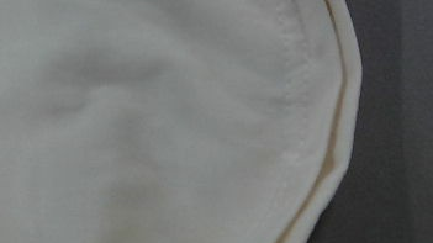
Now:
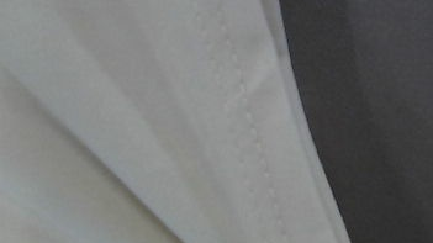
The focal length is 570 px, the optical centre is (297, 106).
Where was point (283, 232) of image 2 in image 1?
out of view
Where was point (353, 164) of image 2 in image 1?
out of view
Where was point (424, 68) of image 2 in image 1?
out of view
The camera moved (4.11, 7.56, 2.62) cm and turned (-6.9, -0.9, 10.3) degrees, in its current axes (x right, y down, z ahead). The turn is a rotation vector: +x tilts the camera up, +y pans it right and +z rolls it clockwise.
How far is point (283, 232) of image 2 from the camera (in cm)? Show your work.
Same point in image 1: out of view, so can't triangulate
Estimated depth ≈ 15.1 cm
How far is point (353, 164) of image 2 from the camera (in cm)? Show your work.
Same point in image 1: out of view, so can't triangulate
Estimated depth ≈ 16.4 cm
